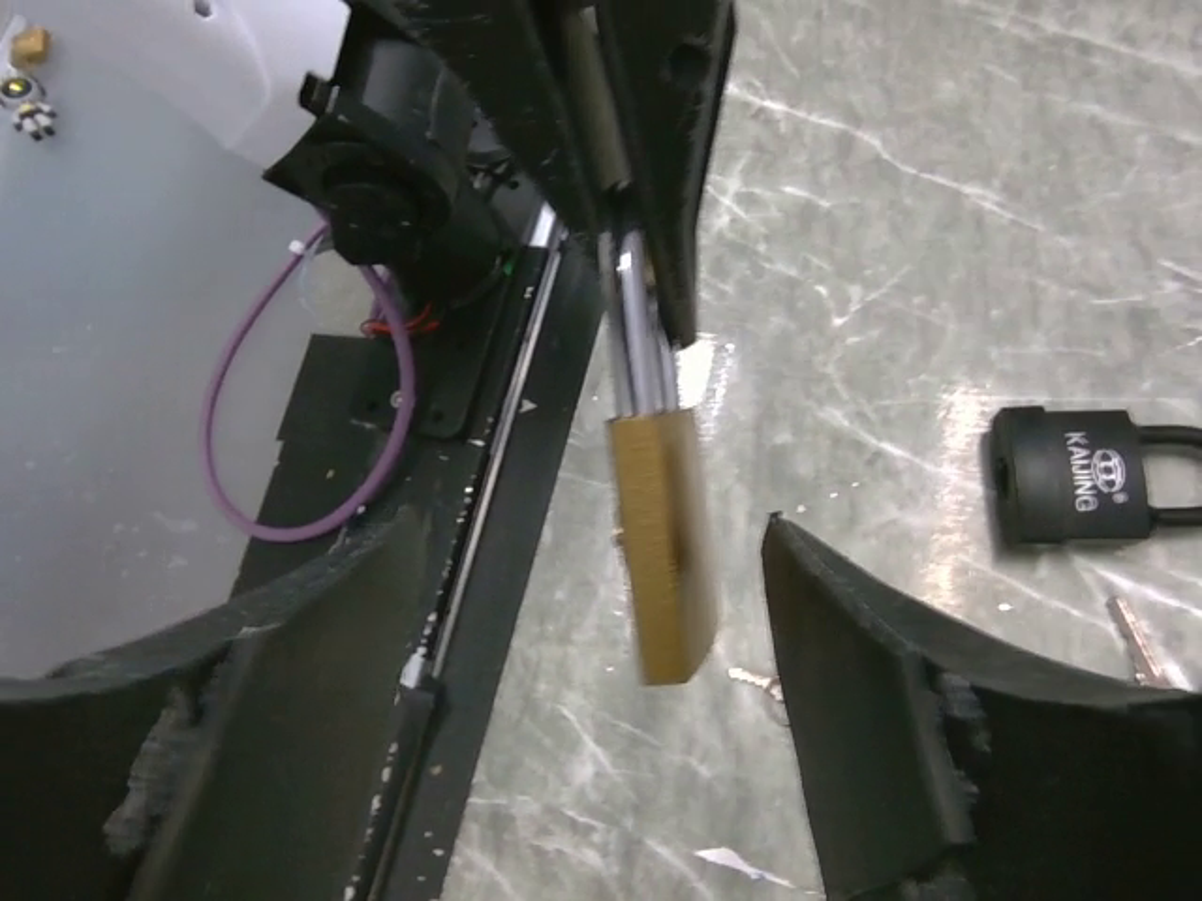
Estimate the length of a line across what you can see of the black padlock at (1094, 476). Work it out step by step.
Real span ≈ 5.1 cm
Edges: (1094, 412), (1094, 539)
Span in the image = 539 - 412 = 127 px
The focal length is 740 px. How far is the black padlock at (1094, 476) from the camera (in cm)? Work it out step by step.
Depth = focal length × real span / span in the image = 740 × 5.1 / 127 = 29.7 cm
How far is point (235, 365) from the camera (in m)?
0.434
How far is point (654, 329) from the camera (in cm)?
15.0
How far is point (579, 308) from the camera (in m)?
0.395
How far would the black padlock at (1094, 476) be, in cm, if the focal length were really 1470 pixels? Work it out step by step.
Depth = focal length × real span / span in the image = 1470 × 5.1 / 127 = 59.0 cm
